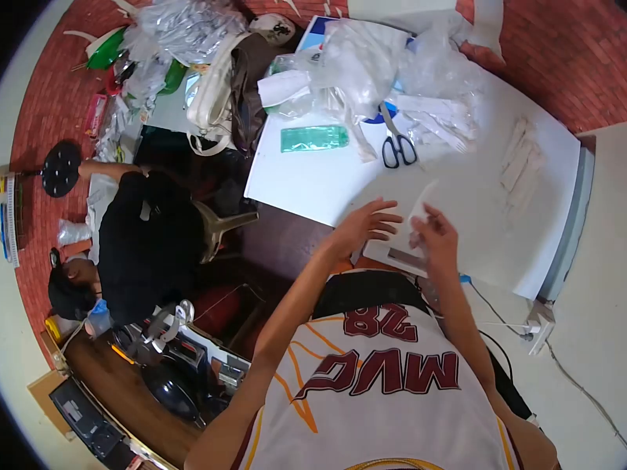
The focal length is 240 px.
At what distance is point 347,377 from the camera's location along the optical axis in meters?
0.25

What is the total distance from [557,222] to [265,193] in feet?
2.87

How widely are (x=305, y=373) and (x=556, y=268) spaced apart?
2.619 ft

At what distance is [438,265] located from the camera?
352 mm

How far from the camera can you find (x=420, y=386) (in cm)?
21.5

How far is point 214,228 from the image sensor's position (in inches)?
44.19

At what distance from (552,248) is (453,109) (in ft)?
1.76

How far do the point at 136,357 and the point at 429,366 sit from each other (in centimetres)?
134.6

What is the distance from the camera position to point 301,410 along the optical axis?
0.21 m

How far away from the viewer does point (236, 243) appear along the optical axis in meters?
1.54

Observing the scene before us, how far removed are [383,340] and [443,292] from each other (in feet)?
0.43

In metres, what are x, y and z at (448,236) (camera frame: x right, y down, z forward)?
(0.233, 0.002, 0.372)

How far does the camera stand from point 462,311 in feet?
1.10

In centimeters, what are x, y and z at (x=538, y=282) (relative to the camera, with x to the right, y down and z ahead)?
(70.5, 15.1, 49.9)

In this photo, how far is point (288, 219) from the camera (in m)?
1.49

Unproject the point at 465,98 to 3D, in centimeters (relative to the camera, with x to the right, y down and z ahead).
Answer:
(36.8, -34.3, 43.9)

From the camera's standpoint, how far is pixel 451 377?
0.22m

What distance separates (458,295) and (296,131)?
504 mm
